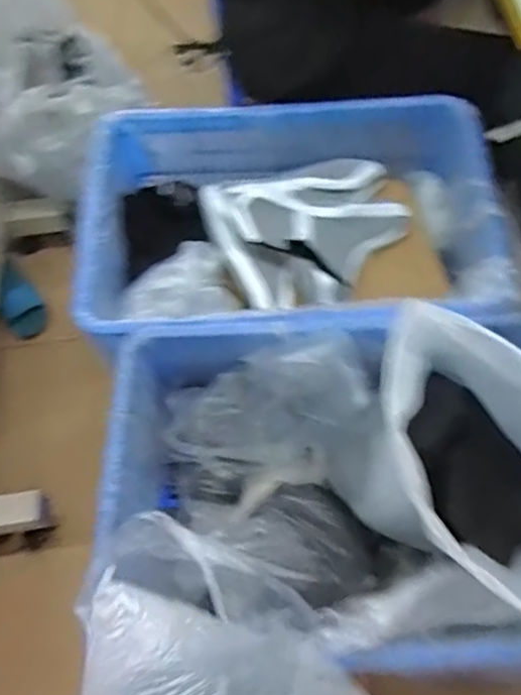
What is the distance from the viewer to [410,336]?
0.533 meters

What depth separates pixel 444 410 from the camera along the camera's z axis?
776 mm

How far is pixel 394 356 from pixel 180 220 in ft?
2.397

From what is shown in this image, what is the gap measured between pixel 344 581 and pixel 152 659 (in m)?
0.476

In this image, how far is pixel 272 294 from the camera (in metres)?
0.961

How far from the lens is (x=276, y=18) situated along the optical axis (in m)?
0.994

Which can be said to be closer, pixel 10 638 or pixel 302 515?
pixel 302 515

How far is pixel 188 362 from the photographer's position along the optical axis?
864mm

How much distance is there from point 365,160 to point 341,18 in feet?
0.750

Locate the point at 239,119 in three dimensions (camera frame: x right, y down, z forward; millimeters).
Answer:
(-32, -388, 1057)

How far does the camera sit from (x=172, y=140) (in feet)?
3.563

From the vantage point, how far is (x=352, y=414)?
70.9 centimetres

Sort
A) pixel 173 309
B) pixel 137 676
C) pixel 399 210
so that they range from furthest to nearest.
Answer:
pixel 399 210 → pixel 173 309 → pixel 137 676

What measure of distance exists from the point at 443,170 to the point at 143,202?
55.4 cm

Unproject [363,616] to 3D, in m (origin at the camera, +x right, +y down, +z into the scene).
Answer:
(0.108, 0.283, 0.603)

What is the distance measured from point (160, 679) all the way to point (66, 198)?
1.520 metres

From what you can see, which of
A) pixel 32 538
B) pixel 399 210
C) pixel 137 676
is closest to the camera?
pixel 137 676

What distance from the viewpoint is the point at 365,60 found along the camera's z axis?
1.283 meters

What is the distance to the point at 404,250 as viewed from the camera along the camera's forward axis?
1.022 m

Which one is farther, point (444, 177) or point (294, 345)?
point (444, 177)

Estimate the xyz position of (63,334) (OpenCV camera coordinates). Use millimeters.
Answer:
(-522, -31, 1678)

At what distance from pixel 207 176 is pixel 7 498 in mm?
765
